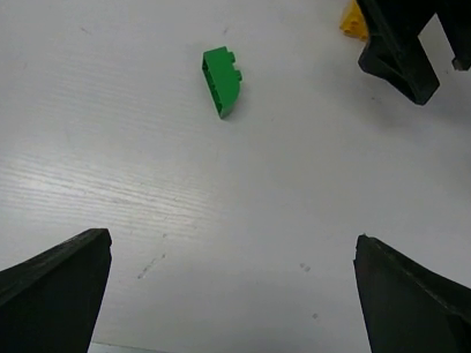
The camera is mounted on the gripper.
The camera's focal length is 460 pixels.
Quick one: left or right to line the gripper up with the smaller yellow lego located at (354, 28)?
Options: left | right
right

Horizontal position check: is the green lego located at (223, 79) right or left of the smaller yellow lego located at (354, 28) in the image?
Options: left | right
left

